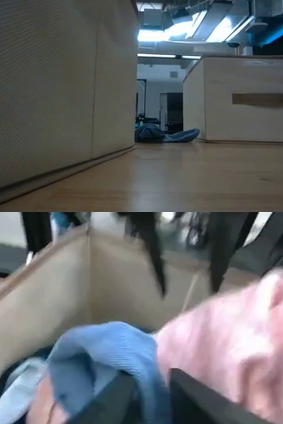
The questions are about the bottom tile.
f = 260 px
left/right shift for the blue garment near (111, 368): 1.6 centimetres left
